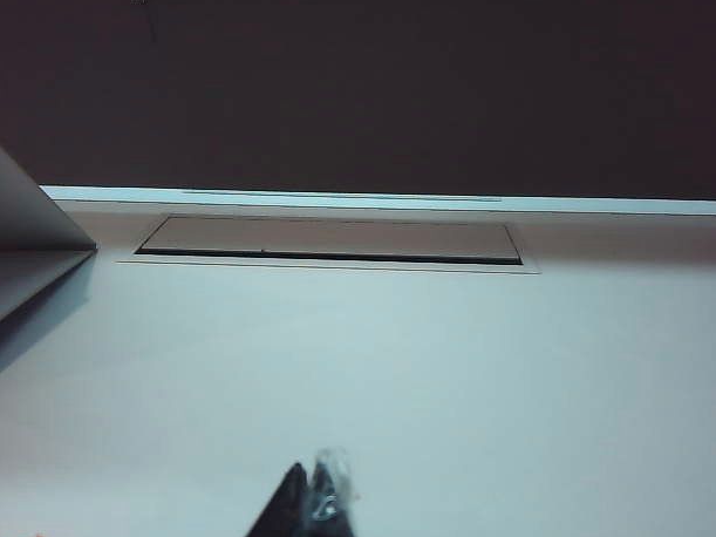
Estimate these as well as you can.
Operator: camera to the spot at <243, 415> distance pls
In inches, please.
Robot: 13
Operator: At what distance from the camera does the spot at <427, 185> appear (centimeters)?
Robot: 61
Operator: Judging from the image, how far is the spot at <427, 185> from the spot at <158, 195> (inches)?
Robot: 12
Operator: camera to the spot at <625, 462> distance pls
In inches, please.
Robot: 12
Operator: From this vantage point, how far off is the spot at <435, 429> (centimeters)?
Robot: 32
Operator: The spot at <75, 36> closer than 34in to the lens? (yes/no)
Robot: yes
